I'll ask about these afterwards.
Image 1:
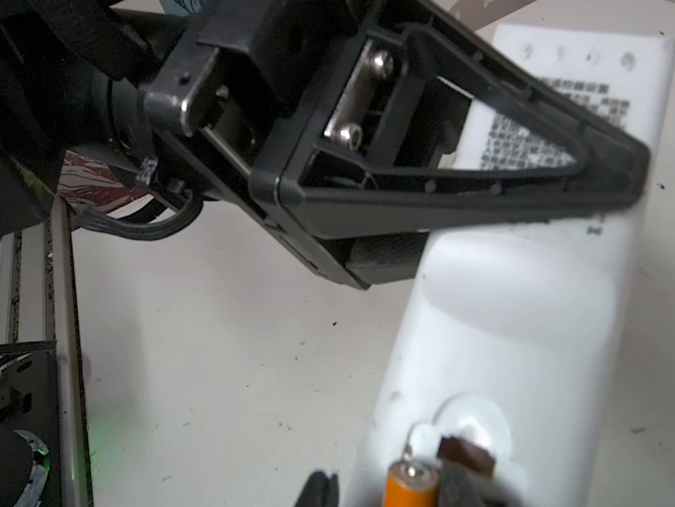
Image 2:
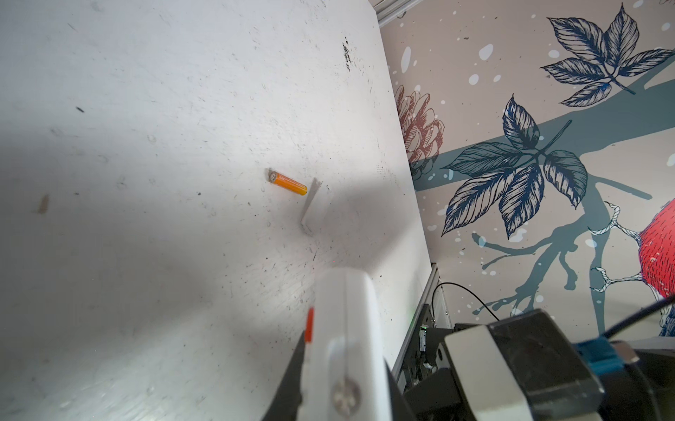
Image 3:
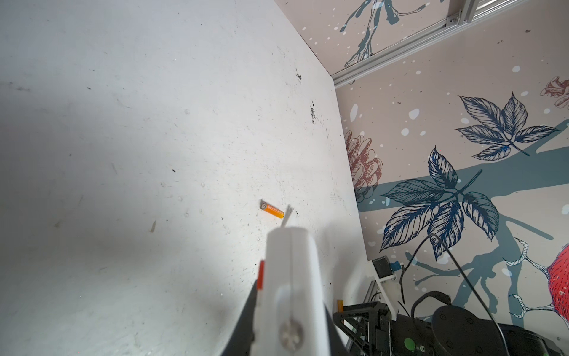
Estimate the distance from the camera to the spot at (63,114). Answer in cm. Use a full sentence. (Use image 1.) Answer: Seen from the camera, the spot at (63,114) lies at a depth of 17.0 centimeters.
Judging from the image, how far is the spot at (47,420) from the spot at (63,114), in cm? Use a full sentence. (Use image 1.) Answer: In the real scene, the spot at (47,420) and the spot at (63,114) are separated by 25.9 centimeters, point to point.
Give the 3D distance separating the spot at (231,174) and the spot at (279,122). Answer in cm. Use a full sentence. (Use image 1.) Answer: The direct distance between the spot at (231,174) and the spot at (279,122) works out to 1.9 centimeters.
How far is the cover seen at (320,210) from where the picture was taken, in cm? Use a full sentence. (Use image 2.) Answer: Seen from the camera, the cover seen at (320,210) lies at a depth of 26.7 centimeters.
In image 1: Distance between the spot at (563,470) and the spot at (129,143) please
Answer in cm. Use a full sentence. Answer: The 3D distance between the spot at (563,470) and the spot at (129,143) comes to 15.4 centimeters.
